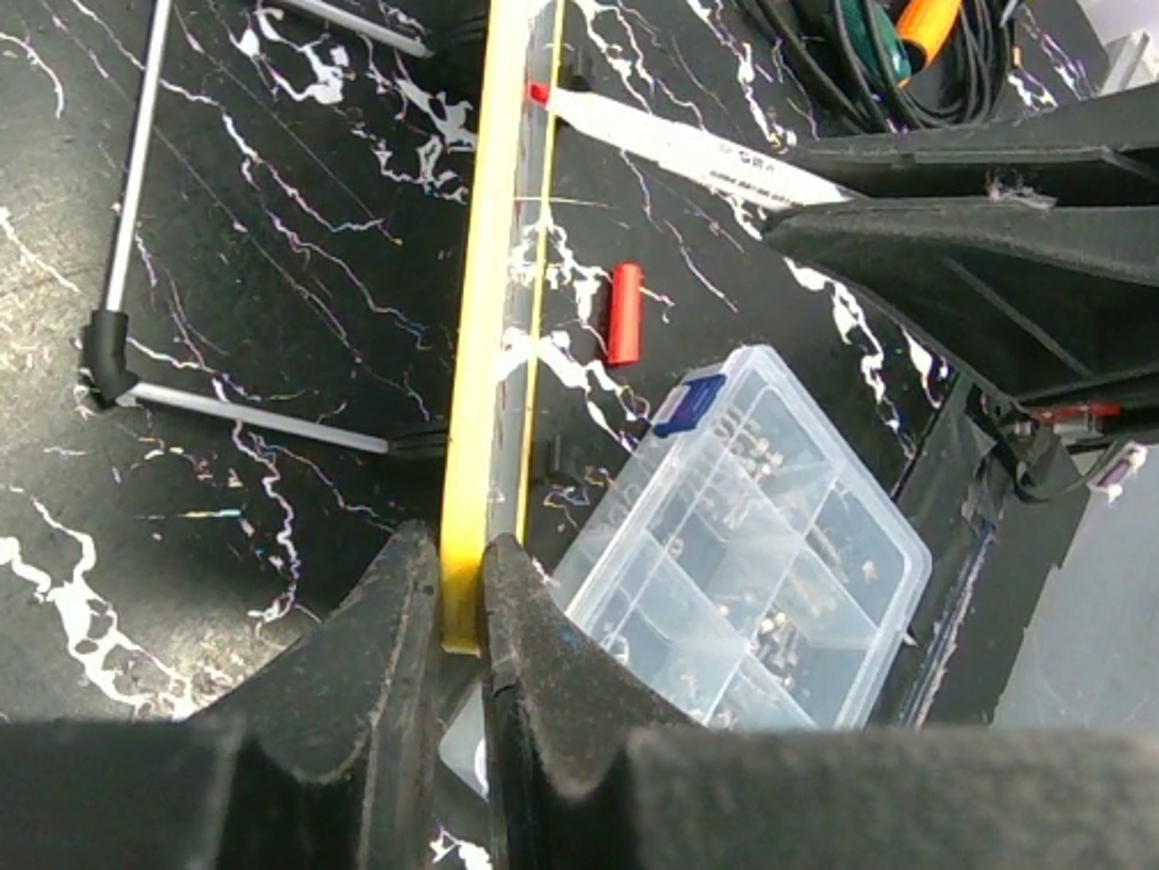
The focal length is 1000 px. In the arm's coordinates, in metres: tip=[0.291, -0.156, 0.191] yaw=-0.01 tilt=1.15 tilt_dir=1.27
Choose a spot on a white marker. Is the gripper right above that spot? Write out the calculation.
White marker: at (730, 168)
Spot straight below the gripper: (148, 579)
Offset right in the image ≈ 0.075 m
Offset up in the image ≈ 0.084 m
Image right, in the arm's axes = (cos(yaw), sin(yaw)) = (cos(-0.01), sin(-0.01)) = (1.000, -0.010)
Image up, in the arm's axes = (-sin(yaw), cos(yaw)) = (0.010, 1.000)
Move = offset right × image right + offset up × image up = 0.075 × (1.000, -0.010) + 0.084 × (0.010, 1.000) = (0.076, 0.083) m
Goal = tip + move = (0.291, -0.156) + (0.076, 0.083) = (0.367, -0.073) m
Length of the move = √(0.076² + 0.083²) = 0.113 m
Lined up (within 0.02 m)? 0.113 ≥ 0.02, so no
